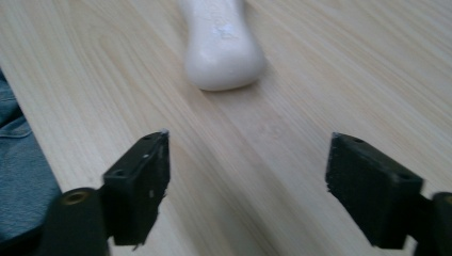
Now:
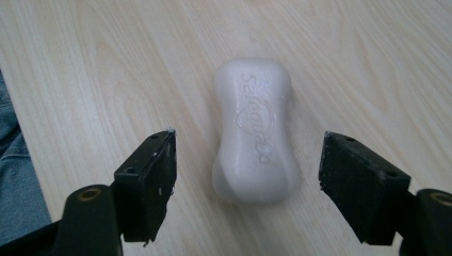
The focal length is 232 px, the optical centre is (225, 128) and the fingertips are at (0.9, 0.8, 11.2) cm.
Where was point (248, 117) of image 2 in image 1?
[207, 9]
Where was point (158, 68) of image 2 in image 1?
[127, 10]
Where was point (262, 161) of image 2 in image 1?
[225, 38]
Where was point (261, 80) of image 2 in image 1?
out of view
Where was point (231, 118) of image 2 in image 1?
[192, 13]
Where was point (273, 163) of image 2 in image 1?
[235, 37]
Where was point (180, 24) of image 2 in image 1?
out of view
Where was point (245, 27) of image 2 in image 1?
out of view
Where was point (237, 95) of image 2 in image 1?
out of view
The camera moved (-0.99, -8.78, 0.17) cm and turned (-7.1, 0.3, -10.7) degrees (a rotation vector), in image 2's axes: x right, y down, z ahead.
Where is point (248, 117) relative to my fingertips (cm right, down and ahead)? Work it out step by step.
In image 1: (207, 9)
Lens distortion: small
With the camera's turn undone = (207, 9) rotated by (7.1, -0.3, 10.7) degrees = (231, -31)
Parallax in y = -31 - 117 = -148 px
Pixels from centre = -31 - 128 = -159 px
Depth = (focal length * move down - pixels from centre * move ahead) / parallax = (232 * (-8.78) - (-159) * 0.17) / (-148) = (-2036.96 - (-27.03)) / (-148) = -2009.93 / (-148) = 13.6 cm
Right of the camera = (x - centre x) * depth / focal length = (248 - 225) * 13.6 / 232 = 1.3 cm
Down from the camera = (y - centre y) * depth / focal length = (117 - 128) * 13.6 / 232 = -0.6 cm
Offset = (right, down, depth) - fingertips = (1.3, -0.6, 13.6) - (0.9, 0.8, 11.2) = (0.4, -1.4, 2.4) cm
Between the fingers? no
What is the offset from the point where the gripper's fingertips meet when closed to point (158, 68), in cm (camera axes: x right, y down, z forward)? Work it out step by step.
In image 1: (127, 10)
Lens distortion: small
With the camera's turn undone = (127, 10) rotated by (7.1, -0.3, 10.7) degrees = (146, -47)
Parallax in y = -47 - 68 = -115 px
Pixels from centre = -47 - 128 = -175 px
Depth = (focal length * move down - pixels from centre * move ahead) / parallax = (232 * (-8.78) - (-175) * 0.17) / (-115) = (-2036.96 - (-29.75)) / (-115) = -2007.21 / (-115) = 17.5 cm
Right of the camera = (x - centre x) * depth / focal length = (158 - 225) * 17.5 / 232 = -5.1 cm
Down from the camera = (y - centre y) * depth / focal length = (68 - 128) * 17.5 / 232 = -4.5 cm
Offset = (right, down, depth) - fingertips = (-5.1, -4.5, 17.5) - (0.9, 0.8, 11.2) = (-6.0, -5.3, 6.3) cm
Between the fingers? no
